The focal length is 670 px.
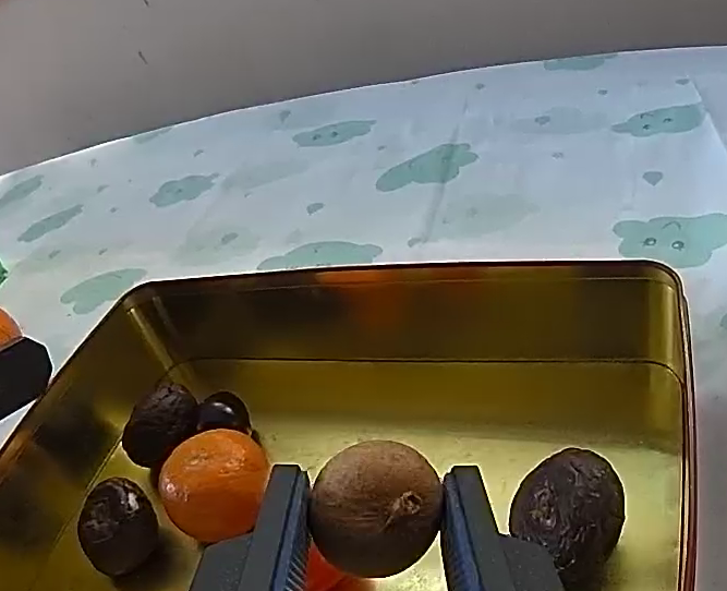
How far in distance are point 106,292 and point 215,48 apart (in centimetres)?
41.6

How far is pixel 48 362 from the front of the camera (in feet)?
0.599

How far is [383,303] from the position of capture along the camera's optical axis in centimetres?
26.2

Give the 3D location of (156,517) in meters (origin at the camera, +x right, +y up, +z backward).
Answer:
(-0.078, -0.082, -0.233)

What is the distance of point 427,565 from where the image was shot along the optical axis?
0.201 metres

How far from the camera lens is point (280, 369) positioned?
0.299 m

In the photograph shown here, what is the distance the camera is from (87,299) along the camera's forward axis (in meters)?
0.418

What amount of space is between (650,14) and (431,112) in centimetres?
25.5

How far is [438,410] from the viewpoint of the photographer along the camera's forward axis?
0.253 meters

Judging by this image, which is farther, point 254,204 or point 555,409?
point 254,204

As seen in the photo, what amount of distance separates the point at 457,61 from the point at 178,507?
0.548m

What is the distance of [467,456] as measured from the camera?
23.1 cm

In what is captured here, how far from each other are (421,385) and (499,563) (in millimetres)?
181

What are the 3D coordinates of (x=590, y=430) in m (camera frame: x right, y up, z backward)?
(0.080, -0.047, -0.224)

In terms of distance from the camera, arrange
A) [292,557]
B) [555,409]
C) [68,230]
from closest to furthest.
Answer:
[292,557] < [555,409] < [68,230]

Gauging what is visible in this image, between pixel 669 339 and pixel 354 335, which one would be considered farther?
pixel 354 335

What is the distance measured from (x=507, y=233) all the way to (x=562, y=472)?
17.9cm

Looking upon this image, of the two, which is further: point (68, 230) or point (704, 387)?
point (68, 230)

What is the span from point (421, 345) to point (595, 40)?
45.3 cm

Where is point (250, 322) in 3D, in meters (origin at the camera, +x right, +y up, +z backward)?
(-0.050, -0.012, -0.293)

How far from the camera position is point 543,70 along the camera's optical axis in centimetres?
49.8

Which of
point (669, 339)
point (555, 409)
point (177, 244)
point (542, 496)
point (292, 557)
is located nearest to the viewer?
point (292, 557)

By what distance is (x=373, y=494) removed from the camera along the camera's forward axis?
0.351ft
